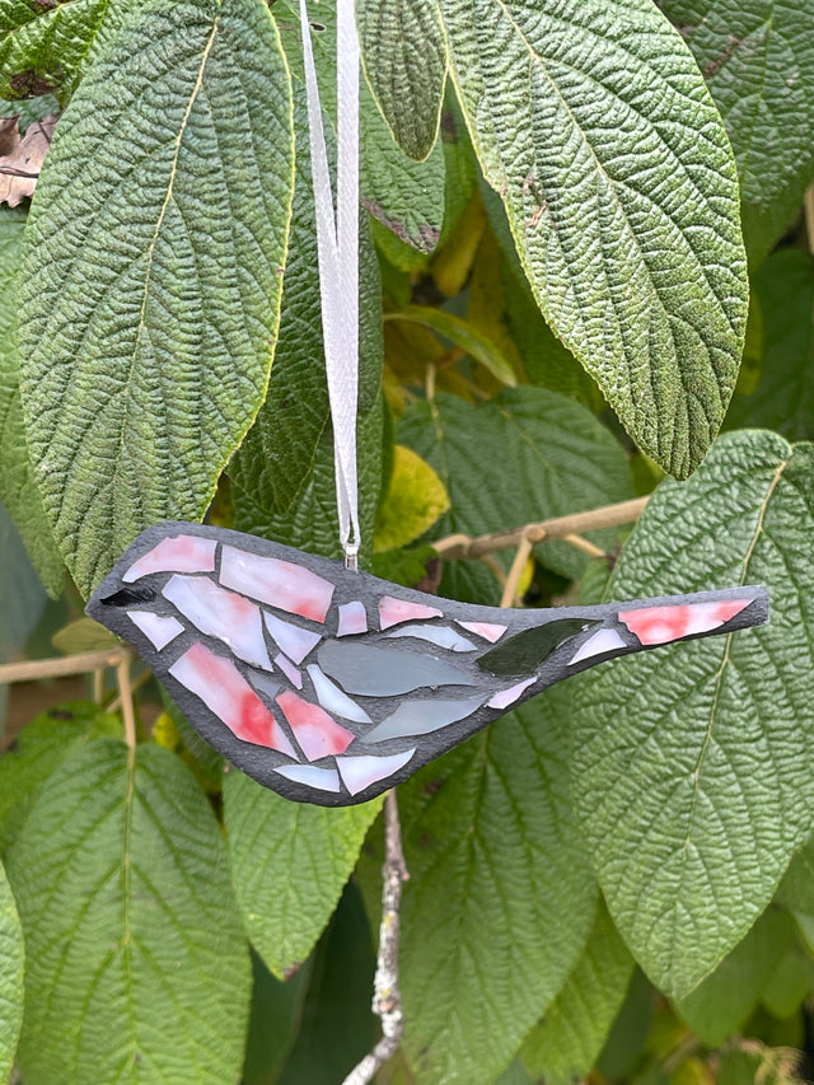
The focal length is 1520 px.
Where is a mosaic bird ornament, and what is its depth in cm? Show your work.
Location: (358, 654)
Edge pixels: (88, 608), (759, 623)
Size in the image = sqrt((759 - 88)^2 + (623 - 608)^2) = 671 px
Real size ≈ 15.2 cm
Distance = focal length * real size / size in the image = 1520 * 15.2 / 671 = 34.4 cm
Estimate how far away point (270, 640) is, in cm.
34.8
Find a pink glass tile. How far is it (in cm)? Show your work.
Location: (679, 620)
Edge pixels: (627, 627), (751, 602)
Size in the image = sqrt((751 - 627)^2 + (627 - 602)^2) = 126 px
Real size ≈ 2.8 cm
Distance = focal length * real size / size in the image = 1520 * 2.8 / 126 = 33.8 cm
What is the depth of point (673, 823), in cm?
44.7
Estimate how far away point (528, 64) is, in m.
0.349
